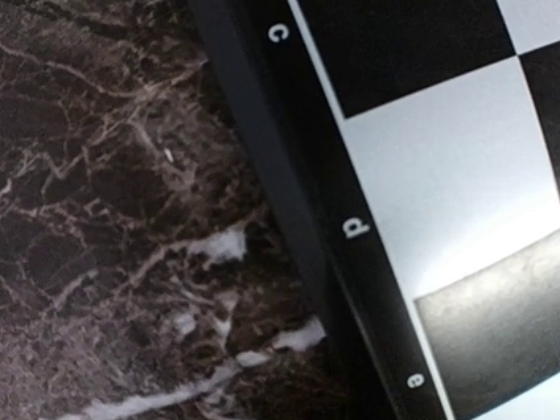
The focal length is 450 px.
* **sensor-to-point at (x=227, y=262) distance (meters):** 0.088
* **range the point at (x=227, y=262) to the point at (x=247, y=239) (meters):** 0.006
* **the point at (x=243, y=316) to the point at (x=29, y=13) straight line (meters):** 0.077
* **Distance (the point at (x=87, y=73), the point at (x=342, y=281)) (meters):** 0.062
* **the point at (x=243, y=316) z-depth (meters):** 0.091
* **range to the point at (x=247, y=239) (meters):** 0.087
